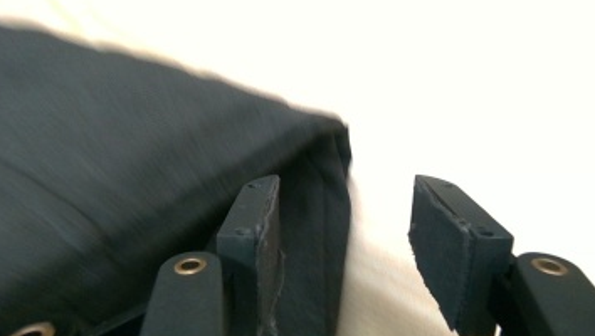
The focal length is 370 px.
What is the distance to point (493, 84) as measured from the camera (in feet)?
0.57

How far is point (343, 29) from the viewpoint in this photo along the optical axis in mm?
210

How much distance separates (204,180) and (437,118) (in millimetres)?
111

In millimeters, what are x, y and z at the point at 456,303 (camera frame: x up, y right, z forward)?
(-28, 32, 72)

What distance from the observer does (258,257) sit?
7.2 cm

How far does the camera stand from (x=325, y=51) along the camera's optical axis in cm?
20.4

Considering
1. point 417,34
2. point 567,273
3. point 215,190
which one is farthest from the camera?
point 417,34

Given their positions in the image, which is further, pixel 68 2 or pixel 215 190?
pixel 68 2

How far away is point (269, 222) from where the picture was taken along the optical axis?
0.08 meters

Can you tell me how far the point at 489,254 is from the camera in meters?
0.07

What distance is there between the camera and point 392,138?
0.17 m

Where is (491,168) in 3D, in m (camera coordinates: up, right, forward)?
(0.000, 0.083, 0.152)

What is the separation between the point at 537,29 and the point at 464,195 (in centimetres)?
15.3

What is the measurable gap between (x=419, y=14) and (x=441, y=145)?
88 millimetres

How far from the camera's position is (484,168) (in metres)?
0.15

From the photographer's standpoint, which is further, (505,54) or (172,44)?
(172,44)

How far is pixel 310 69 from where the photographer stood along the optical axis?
0.20 meters

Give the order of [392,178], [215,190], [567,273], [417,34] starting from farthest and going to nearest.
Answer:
[417,34] → [392,178] → [215,190] → [567,273]

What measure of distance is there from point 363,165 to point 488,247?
100mm

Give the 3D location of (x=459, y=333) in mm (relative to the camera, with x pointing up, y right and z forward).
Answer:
(-34, 33, 72)

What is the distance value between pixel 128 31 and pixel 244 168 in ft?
0.56

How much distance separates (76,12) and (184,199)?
0.704ft

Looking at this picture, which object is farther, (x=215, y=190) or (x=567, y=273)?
(x=215, y=190)
